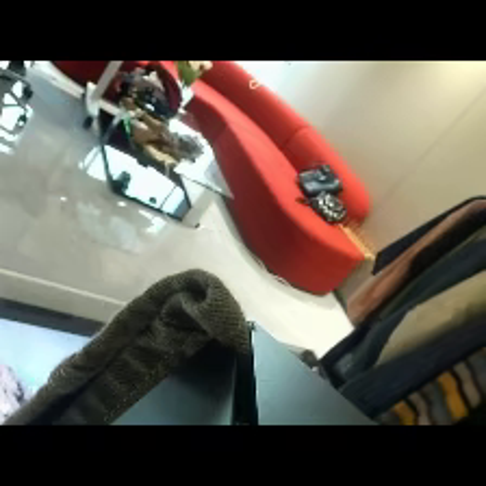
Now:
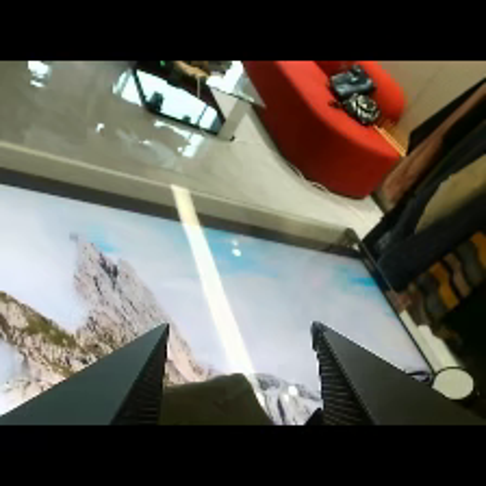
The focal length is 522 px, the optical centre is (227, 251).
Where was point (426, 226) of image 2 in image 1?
[390, 357]
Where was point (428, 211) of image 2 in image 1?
[393, 341]
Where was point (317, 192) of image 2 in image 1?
[279, 285]
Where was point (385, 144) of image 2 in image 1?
[349, 244]
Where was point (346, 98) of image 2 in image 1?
[313, 196]
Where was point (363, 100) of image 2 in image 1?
[330, 199]
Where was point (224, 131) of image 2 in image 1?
[189, 217]
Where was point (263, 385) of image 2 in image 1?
out of view
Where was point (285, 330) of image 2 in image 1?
out of view
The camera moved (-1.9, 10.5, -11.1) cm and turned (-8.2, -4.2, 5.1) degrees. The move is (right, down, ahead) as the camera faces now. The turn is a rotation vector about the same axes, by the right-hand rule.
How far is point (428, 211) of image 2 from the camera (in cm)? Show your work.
Same point in image 1: (393, 341)
Lens distortion: small
Corrected for the turn = (393, 341) rotated by (8.2, 4.2, -5.1) degrees = (438, 250)
Parallax in y = 250 - 211 = 39 px
Pixels from centre = 250 - 251 = -1 px
Depth = (focal length × move down - pixels from centre × move ahead) / parallax = (522 × 10.5 - (-1) × (-11.1)) / 39 = (5481 - 11.1) / 39 = 5469.9 / 39 = 140.3 cm
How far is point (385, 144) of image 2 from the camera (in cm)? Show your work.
Same point in image 1: (349, 244)
Lens distortion: small
Corrected for the turn = (349, 244) rotated by (8.2, 4.2, -5.1) degrees = (388, 155)
Parallax in y = 155 - 144 = 11 px
Pixels from centre = 155 - 251 = -96 px
Depth = (focal length × move down - pixels from centre × move ahead) / parallax = (522 × 10.5 - (-96) × (-11.1)) / 11 = (5481 - 1065.6) / 11 = 4415.4 / 11 = 401.4 cm
